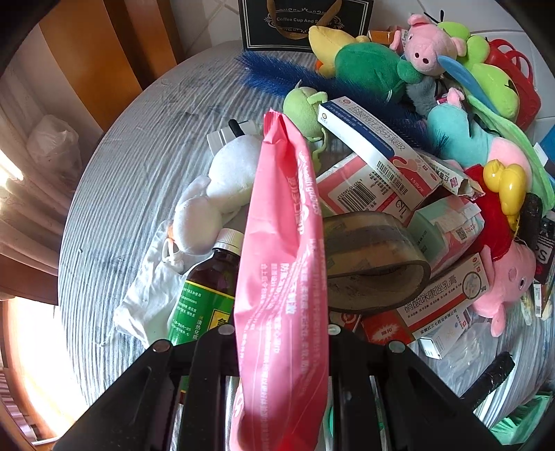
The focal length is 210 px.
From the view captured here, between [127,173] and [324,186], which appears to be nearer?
[324,186]

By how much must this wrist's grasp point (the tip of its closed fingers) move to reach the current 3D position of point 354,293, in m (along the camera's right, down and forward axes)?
(0.059, 0.011, 0.017)

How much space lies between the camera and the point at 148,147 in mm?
251

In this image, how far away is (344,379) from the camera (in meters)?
0.05

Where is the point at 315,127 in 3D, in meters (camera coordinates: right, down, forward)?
(0.041, -0.108, 0.197)

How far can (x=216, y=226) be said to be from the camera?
0.18m

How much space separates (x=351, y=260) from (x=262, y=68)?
0.26 metres

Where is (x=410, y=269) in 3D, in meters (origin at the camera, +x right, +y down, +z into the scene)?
(0.091, 0.025, 0.121)

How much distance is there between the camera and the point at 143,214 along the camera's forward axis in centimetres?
21.2

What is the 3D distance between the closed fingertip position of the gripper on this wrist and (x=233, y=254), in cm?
5.0

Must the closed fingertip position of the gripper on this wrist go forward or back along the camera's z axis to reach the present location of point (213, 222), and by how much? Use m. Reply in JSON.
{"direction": "forward", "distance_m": 0.045}

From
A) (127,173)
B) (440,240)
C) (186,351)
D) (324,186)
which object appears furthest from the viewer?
(127,173)

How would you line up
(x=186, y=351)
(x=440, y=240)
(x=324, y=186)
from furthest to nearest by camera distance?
(x=324, y=186), (x=440, y=240), (x=186, y=351)

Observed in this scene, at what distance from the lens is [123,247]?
0.650 feet

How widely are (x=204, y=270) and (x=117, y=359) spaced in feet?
0.54

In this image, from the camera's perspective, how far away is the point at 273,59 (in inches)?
8.57

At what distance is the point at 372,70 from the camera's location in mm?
203

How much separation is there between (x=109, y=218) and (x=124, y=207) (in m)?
0.03

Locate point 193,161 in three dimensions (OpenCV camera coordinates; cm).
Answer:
(-10.0, -8.6, 23.6)

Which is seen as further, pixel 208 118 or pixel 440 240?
pixel 208 118

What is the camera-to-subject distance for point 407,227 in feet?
0.47

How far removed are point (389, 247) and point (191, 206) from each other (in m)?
0.15

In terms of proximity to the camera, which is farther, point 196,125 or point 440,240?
point 196,125

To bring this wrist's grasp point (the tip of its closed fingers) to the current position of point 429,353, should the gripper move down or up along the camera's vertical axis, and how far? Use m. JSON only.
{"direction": "down", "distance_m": 0.080}

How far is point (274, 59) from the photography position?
0.714 ft

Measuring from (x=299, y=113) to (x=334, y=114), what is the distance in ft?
0.14

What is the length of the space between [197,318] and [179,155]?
203 mm
